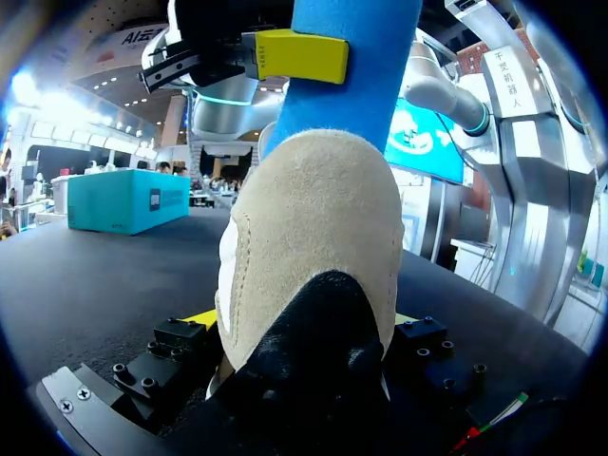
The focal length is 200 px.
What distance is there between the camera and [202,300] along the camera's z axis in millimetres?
167

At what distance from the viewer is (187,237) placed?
1.205 feet

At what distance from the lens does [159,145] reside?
525.7cm

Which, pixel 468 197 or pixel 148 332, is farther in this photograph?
pixel 468 197

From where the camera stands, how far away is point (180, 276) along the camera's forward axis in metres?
0.202

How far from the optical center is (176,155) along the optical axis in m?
5.279

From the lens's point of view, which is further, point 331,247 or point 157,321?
point 157,321

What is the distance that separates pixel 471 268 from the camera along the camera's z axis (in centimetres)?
81.4

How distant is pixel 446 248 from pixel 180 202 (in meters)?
2.195

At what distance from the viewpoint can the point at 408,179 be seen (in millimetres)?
3007

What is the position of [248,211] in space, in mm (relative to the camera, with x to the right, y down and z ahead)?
(-20, -8, 74)

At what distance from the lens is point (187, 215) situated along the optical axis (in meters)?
0.640

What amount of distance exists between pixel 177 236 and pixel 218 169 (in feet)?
19.528

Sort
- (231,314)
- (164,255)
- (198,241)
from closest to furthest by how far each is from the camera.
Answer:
(231,314) < (164,255) < (198,241)

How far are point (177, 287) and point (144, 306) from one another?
4.9cm

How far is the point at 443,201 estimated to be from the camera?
1.585 meters

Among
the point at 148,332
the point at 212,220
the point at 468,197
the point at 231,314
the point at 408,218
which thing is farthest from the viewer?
the point at 408,218

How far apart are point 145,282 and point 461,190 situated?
7.481ft

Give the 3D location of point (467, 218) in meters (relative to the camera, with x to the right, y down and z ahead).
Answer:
(1.642, -0.146, 1.487)

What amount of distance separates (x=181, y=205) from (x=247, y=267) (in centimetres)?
65.0

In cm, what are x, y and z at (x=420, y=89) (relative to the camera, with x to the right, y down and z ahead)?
(26.1, -31.5, 30.1)

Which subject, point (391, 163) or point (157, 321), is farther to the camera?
point (391, 163)

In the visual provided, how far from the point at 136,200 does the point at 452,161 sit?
216.9cm
